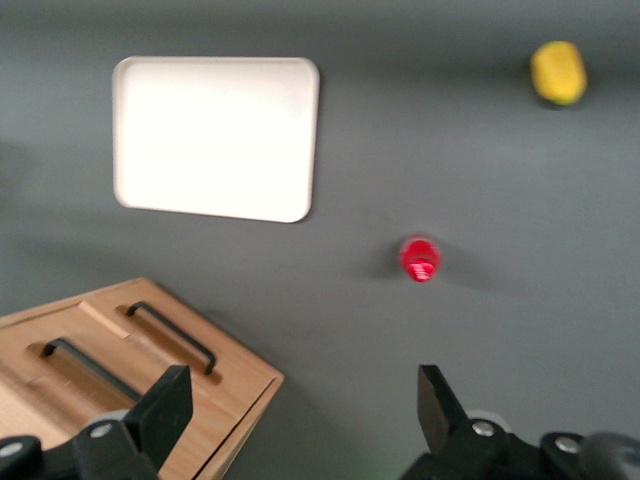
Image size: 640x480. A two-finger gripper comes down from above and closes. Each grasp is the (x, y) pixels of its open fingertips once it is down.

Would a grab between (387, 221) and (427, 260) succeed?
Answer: No

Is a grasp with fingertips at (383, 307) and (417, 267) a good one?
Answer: No

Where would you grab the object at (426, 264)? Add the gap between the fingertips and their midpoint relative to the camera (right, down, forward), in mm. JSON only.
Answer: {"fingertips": [[394, 277], [446, 252]], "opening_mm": 71, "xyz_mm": [119, 31, 481]}

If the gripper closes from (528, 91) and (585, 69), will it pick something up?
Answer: Yes

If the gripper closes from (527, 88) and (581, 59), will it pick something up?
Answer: Yes

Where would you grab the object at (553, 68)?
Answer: [[523, 73], [586, 80]]

